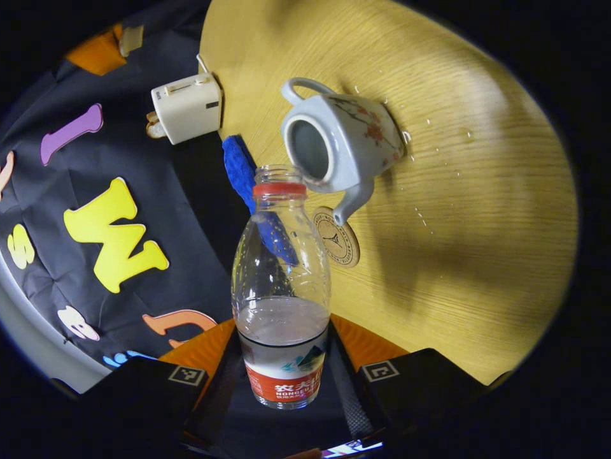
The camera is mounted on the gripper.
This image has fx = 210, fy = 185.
Q: camera to the point at (342, 109) distance pls
(in centimeters) Format: JSON
A: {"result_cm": 10.8}
Q: Work out how far the teapot located at (338, 143) is from the camera's viewpoint. (in centimeters) Format: JSON
A: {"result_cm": 11.4}
Q: closer to camera: the point at (374, 276) or the point at (168, 169)? Format: JSON
A: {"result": "point at (374, 276)"}
Q: Depth reading at the point at (175, 211) (centimeters)? Format: JSON
A: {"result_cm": 49.8}
